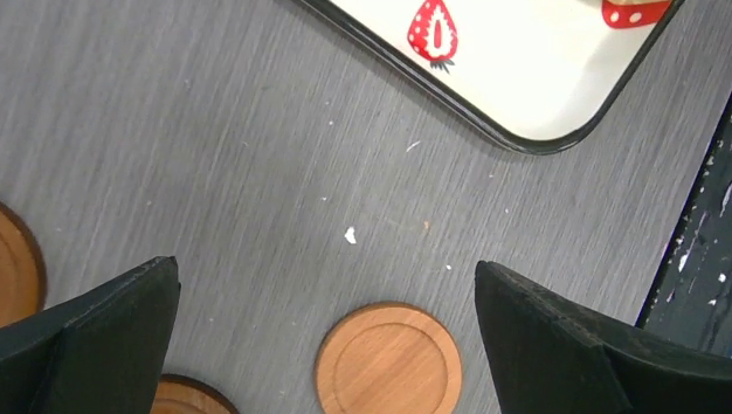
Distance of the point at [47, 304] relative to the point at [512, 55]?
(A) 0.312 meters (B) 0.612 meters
(A) 0.312 meters
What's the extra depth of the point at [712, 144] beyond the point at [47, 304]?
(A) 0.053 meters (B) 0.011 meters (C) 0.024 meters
(A) 0.053 meters
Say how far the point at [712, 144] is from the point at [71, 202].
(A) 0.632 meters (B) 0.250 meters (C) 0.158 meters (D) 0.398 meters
(D) 0.398 meters
